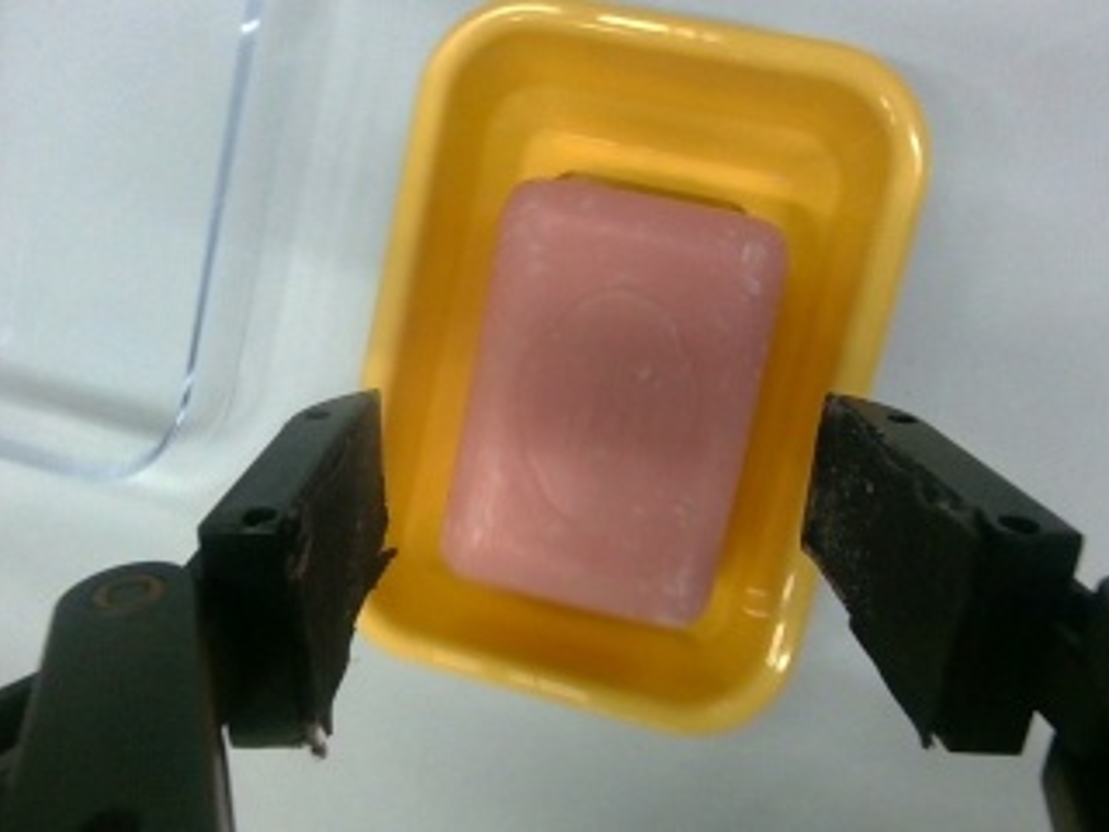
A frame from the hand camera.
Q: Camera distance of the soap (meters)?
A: ~0.135 m.
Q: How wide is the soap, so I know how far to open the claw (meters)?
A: ~0.050 m.
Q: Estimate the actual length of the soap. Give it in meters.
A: ~0.076 m.
